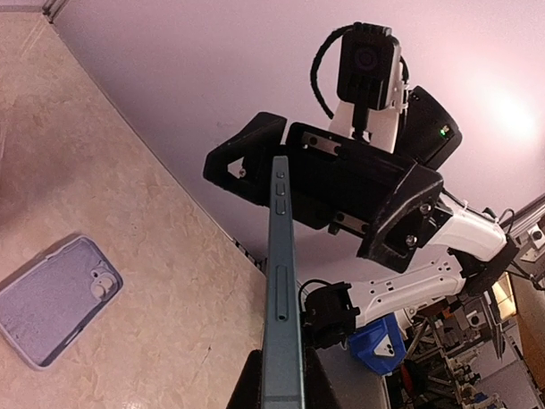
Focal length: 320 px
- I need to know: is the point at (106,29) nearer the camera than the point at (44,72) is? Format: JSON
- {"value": false}
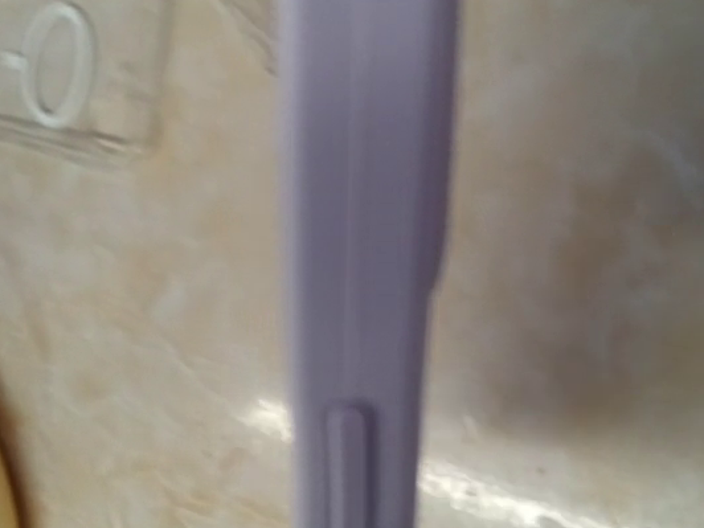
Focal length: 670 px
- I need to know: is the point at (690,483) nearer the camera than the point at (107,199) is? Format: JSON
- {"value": true}
